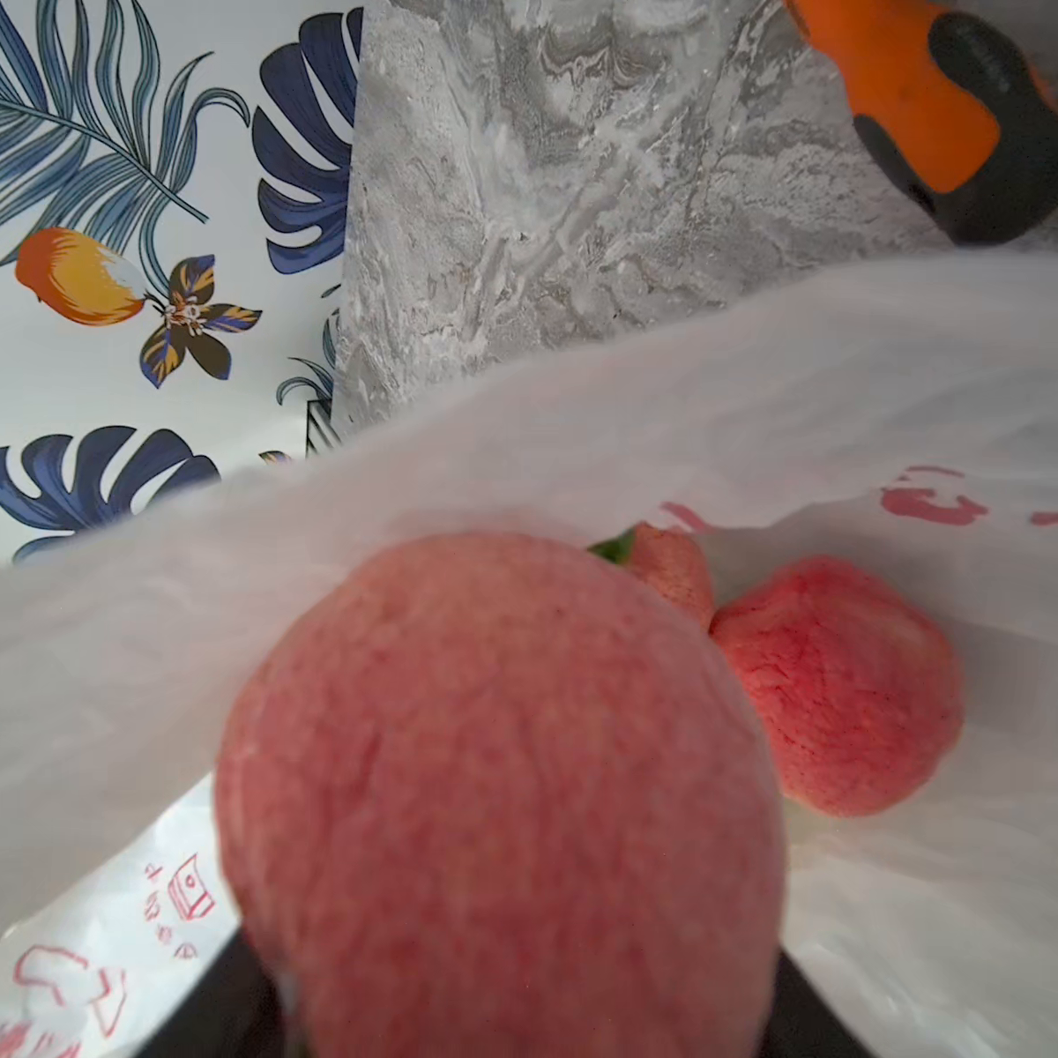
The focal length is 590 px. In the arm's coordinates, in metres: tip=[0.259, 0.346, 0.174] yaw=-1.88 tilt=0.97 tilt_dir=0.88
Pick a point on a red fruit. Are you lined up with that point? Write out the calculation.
Red fruit: at (838, 682)
Spot straight below the gripper: (843, 679)
Error right in the image ≈ -0.002 m
Error up in the image ≈ -0.002 m
Image right, in the arm's axes = (cos(yaw), sin(yaw)) = (cos(-1.88), sin(-1.88)) = (-0.304, -0.953)
Image up, in the arm's axes = (-sin(yaw), cos(yaw)) = (0.953, -0.304)
Move = error right × image right + error up × image up = -0.002 × (-0.304, -0.953) + (-0.002) × (0.953, -0.304) = (-0.001, 0.003) m
New position = tip + move = (0.259, 0.346) + (-0.001, 0.003) = (0.258, 0.349) m
Distance to move = √((-0.001)² + 0.003²) = 0.003 m
Lined up (within 0.02 m)? 0.003 < 0.02, so yes
